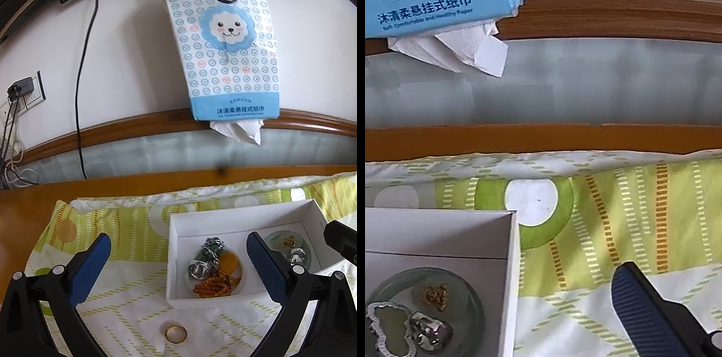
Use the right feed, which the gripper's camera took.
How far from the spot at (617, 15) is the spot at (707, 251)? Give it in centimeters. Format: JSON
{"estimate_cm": 20.3}
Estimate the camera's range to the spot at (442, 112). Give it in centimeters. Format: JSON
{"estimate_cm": 39.8}
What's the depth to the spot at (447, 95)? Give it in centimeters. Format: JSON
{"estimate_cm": 38.2}
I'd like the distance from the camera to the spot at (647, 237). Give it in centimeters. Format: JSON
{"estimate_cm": 21.6}
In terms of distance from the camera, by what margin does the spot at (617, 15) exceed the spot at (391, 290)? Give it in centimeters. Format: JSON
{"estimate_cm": 9.4}
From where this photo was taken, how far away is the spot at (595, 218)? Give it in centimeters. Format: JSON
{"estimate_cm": 22.2}
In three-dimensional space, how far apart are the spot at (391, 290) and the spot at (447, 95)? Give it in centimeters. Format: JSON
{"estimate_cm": 25.2}
